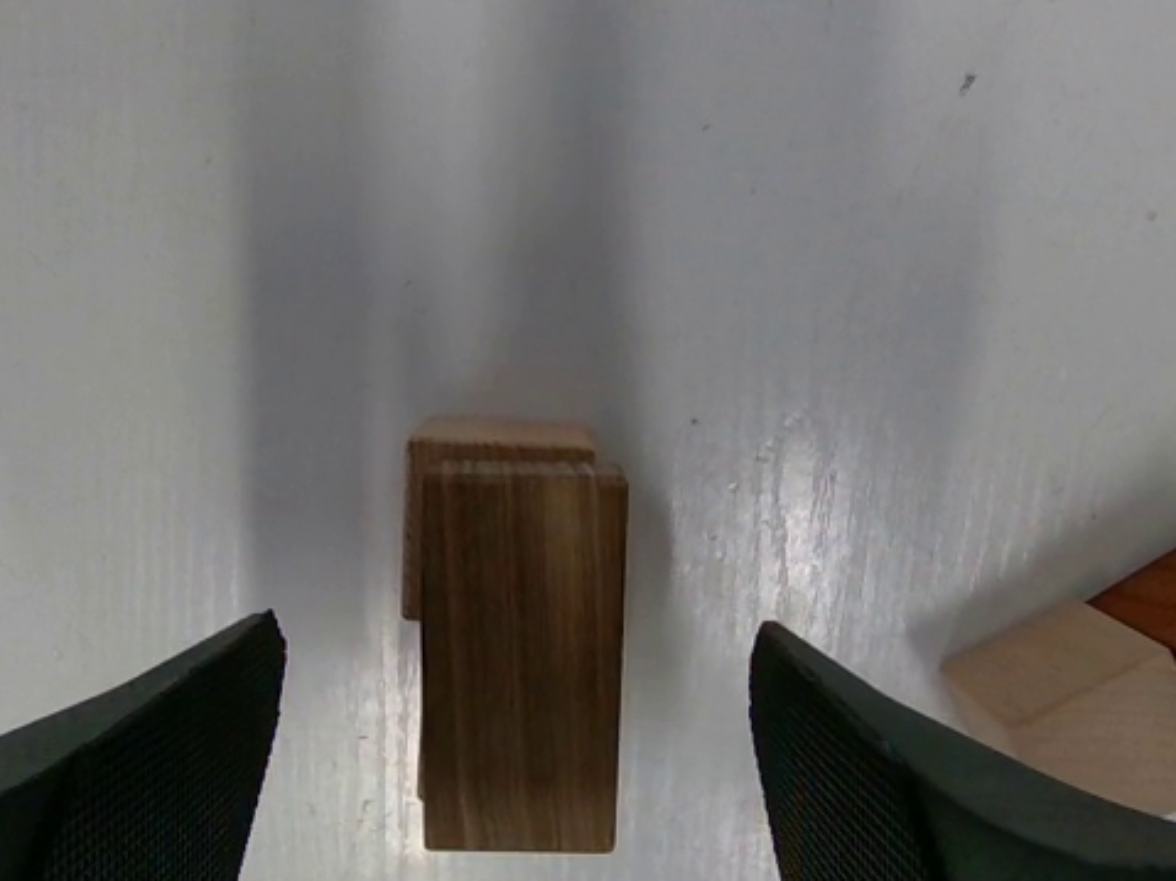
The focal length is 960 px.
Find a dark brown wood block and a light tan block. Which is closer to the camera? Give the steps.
Dark brown wood block: pixel (521, 538), depth ≈ 13.7 cm
Light tan block: pixel (1074, 693), depth ≈ 16.1 cm
Compare the depths: 13.7 < 16.1
Answer: dark brown wood block
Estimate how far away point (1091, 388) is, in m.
0.177
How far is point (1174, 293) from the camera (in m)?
0.173
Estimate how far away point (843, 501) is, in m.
0.181
